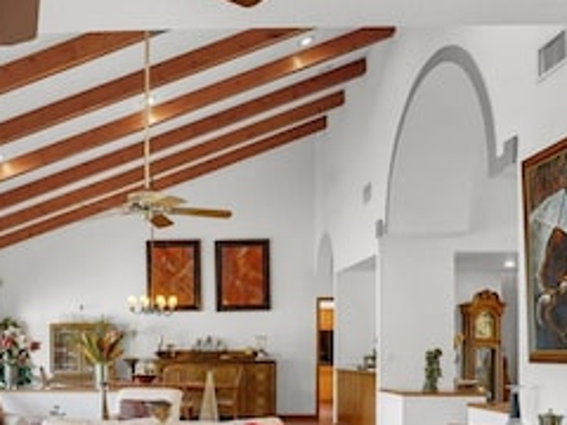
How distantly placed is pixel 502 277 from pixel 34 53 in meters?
10.1

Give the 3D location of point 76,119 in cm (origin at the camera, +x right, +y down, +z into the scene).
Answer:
(-204, -93, 757)

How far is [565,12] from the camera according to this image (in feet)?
11.3

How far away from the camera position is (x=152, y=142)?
9587 millimetres

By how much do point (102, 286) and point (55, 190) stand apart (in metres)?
3.03

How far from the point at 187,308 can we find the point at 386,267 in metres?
4.75

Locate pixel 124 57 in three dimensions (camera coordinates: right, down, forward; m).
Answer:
(-1.37, -1.31, 6.66)

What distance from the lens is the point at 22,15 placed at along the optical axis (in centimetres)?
219

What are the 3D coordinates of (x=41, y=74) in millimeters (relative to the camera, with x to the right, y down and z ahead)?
(-1796, -1037, 5667)

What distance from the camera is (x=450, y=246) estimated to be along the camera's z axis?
8.42 meters

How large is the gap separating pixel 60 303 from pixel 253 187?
141 inches

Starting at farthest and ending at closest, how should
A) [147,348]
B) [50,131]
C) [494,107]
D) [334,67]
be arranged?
[147,348] → [334,67] → [50,131] → [494,107]

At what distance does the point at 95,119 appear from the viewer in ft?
26.6

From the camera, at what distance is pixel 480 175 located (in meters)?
8.29

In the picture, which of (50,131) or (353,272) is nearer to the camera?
(50,131)

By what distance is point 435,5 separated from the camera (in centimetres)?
329

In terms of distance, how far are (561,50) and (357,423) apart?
596cm

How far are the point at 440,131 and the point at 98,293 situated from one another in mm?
6180

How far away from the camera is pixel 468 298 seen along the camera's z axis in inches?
541

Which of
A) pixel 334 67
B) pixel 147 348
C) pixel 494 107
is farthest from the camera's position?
pixel 147 348

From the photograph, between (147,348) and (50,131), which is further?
(147,348)

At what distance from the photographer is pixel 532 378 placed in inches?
209

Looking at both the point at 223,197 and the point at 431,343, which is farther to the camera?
the point at 223,197
